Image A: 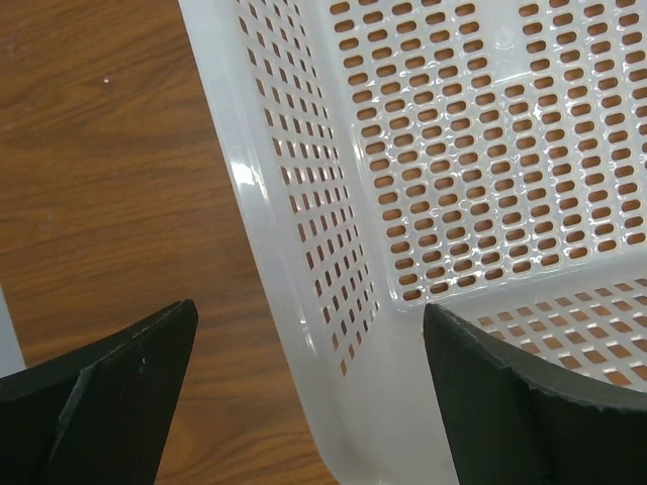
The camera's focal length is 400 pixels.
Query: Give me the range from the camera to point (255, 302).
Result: Approximately 0.24 m
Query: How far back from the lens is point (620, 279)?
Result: Approximately 0.22 m
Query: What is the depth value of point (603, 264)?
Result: Approximately 0.22 m
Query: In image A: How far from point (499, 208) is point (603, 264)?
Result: Approximately 0.07 m
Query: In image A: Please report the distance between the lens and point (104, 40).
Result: Approximately 0.22 m
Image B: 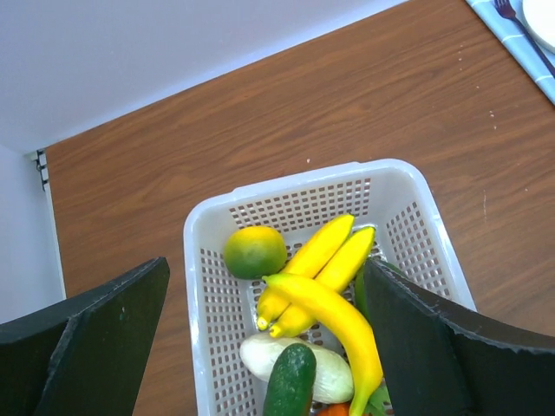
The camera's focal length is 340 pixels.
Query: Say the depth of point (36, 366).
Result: Approximately 0.07 m
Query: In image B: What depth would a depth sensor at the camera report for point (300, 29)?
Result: Approximately 0.55 m
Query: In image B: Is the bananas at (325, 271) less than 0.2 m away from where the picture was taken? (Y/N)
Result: N
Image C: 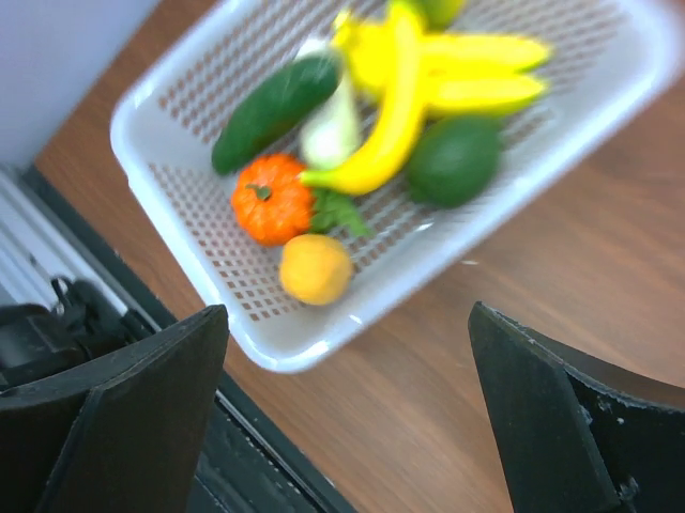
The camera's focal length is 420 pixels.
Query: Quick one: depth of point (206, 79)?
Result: Approximately 0.36 m
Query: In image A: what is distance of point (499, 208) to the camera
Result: Approximately 0.22 m
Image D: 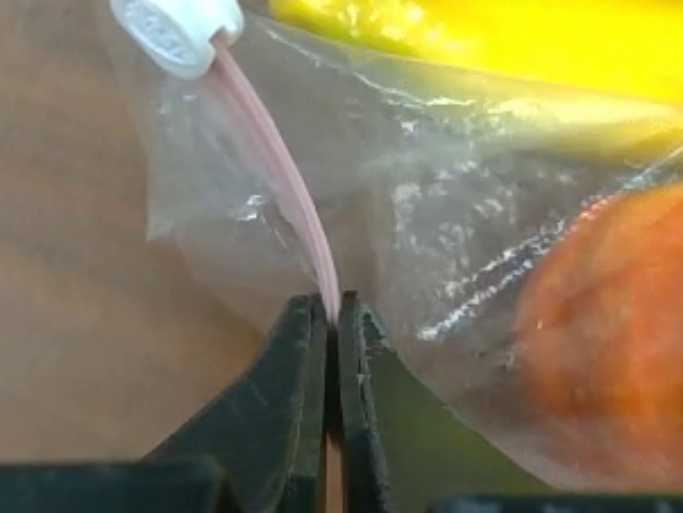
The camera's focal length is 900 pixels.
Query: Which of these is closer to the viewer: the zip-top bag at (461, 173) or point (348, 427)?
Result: Point (348, 427)
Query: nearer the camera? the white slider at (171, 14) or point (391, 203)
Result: The white slider at (171, 14)
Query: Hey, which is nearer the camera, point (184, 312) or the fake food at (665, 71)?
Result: The fake food at (665, 71)
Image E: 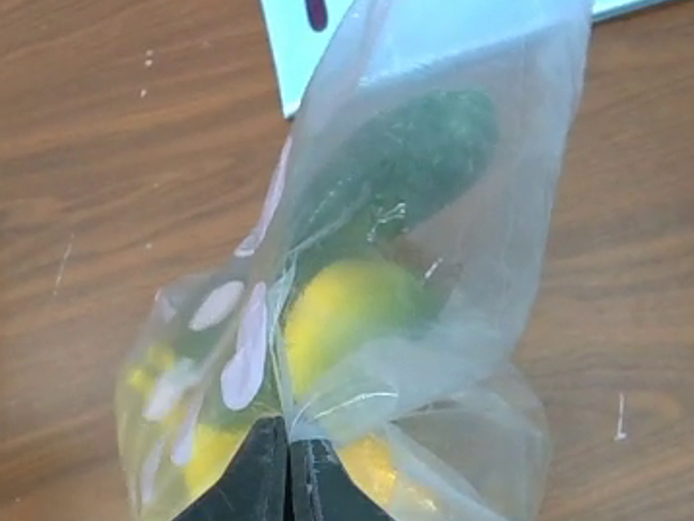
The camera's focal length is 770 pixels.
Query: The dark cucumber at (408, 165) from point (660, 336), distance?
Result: Approximately 0.30 m
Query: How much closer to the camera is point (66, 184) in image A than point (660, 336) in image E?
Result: 0.17 m
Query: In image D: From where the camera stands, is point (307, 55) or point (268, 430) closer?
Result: Point (268, 430)
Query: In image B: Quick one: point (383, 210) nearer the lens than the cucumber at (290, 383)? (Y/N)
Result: N
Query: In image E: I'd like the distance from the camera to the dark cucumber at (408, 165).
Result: Approximately 0.16 m
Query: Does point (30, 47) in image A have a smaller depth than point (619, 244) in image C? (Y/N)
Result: Y
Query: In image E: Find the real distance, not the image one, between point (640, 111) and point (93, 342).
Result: Approximately 0.34 m
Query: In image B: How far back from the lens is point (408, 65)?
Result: Approximately 0.52 m
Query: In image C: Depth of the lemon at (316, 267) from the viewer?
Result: Approximately 0.33 m
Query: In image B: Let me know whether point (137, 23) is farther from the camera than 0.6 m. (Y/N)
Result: N
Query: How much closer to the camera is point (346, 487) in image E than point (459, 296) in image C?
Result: 0.26 m
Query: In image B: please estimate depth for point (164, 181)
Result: Approximately 0.51 m
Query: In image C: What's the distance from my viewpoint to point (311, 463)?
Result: Approximately 0.38 m
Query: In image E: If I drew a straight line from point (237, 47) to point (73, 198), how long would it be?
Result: Approximately 0.14 m
